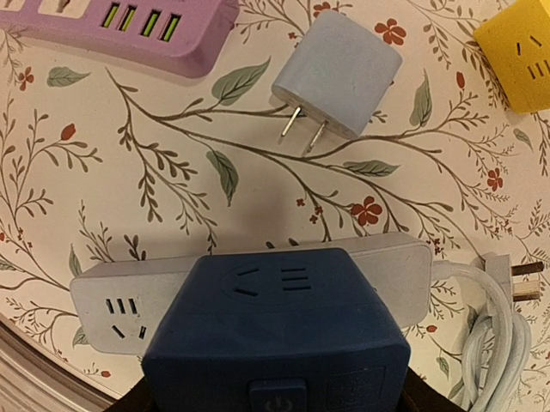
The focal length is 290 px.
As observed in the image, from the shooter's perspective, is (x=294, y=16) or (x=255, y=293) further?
(x=294, y=16)

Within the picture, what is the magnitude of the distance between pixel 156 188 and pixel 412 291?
0.13 meters

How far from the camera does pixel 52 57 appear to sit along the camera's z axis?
0.395ft

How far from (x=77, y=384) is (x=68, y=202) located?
0.461 feet

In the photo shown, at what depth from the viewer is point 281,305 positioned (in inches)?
2.72

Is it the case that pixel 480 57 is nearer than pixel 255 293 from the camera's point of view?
No

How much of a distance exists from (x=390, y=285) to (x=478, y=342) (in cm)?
11.9

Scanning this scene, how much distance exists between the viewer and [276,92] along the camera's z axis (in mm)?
120

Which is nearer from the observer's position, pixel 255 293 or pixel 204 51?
pixel 255 293

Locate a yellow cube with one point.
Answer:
(520, 39)

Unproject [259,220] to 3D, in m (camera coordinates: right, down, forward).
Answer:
(-0.008, 0.008, 0.140)

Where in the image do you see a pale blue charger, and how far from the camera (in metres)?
(339, 72), 0.105 metres

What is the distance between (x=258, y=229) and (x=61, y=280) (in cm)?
12.6

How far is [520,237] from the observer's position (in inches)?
5.90

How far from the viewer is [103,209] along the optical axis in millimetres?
136

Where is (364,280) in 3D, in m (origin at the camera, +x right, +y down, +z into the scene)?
(0.025, 0.022, 0.080)

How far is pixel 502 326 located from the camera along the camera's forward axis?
123 millimetres

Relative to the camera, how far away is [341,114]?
0.354ft

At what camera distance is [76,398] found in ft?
0.53
